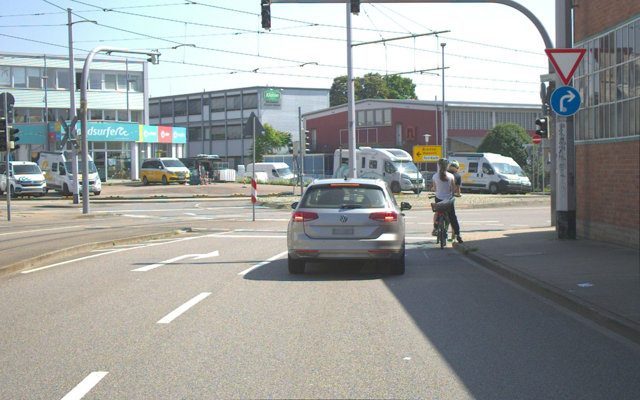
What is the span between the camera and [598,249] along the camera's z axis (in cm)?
2017

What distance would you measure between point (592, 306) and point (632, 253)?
661 centimetres

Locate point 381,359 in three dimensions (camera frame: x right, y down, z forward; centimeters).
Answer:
(53, 137, 961)

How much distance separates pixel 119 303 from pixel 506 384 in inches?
249

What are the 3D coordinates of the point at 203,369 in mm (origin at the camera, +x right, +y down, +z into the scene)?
(-907, 1367, 9036)

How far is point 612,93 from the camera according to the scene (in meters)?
21.9

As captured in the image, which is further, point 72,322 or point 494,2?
point 494,2

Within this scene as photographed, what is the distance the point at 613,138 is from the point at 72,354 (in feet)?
45.8

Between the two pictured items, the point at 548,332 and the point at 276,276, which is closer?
the point at 548,332

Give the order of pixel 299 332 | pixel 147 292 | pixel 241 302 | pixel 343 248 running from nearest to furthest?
pixel 299 332, pixel 241 302, pixel 147 292, pixel 343 248

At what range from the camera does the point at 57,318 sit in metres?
12.1

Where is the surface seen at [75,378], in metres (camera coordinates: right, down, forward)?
(-1.81, 1.36, 8.55)

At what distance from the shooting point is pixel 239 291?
15065 millimetres

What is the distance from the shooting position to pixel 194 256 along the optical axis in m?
21.5

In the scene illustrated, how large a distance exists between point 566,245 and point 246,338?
11.9 m

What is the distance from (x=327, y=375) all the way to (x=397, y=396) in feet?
3.11

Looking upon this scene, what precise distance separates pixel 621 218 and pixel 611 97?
2.67 m

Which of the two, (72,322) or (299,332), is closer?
(299,332)

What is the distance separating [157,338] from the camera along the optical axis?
1070 centimetres

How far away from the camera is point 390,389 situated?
817cm

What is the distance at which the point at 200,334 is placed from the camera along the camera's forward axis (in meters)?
10.9

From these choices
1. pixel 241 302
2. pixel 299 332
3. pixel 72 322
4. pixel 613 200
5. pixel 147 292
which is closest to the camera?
pixel 299 332

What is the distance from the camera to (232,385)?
27.5 feet
